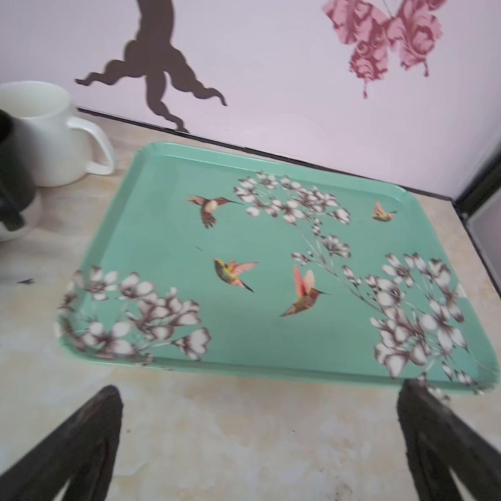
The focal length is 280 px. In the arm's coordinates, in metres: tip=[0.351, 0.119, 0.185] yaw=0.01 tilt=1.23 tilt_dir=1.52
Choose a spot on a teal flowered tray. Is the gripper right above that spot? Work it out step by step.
Teal flowered tray: pixel (173, 242)
Going straight down, the gripper lands at: (217, 467)
Offset right in the image ~ -0.072 m
Offset up in the image ~ 0.201 m
Image right, in the arm's axes = (cos(yaw), sin(yaw)) = (cos(0.01), sin(0.01)) = (1.000, 0.010)
Image up, in the arm's axes = (-sin(yaw), cos(yaw)) = (-0.010, 1.000)
Move = offset right * image right + offset up * image up = -0.072 * (1.000, 0.010) + 0.201 * (-0.010, 1.000) = (-0.074, 0.200) m
New position = tip + move = (0.351, 0.119) + (-0.074, 0.200) = (0.277, 0.319) m
Distance to move = sqrt((-0.074)**2 + 0.200**2) = 0.213 m
Lined up (within 0.02 m)? 0.213 >= 0.02, so no
